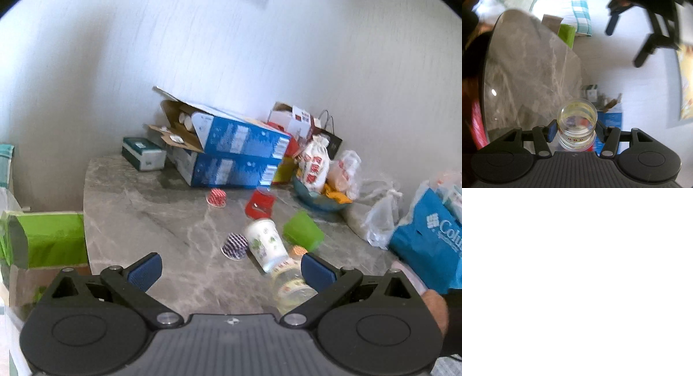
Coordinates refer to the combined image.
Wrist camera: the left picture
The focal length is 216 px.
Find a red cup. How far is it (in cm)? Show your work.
Pixel: (260, 203)
Opposite edges: (248, 203), (272, 208)
Size in pixels = √((272 - 248)² + (208 - 203)²) = 25 px
Physical size ≈ 6.2 cm
Distance = focal length × physical size / size in pixels = 216 × 6.2 / 25 = 53.6 cm
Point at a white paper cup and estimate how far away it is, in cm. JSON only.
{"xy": [267, 244], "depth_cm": 37.0}
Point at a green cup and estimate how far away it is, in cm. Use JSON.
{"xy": [303, 230], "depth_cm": 46.4}
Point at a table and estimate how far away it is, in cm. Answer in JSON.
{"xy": [144, 214], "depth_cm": 42.1}
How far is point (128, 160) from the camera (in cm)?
60.2
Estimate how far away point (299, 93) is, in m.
0.954
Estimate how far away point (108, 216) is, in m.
0.374
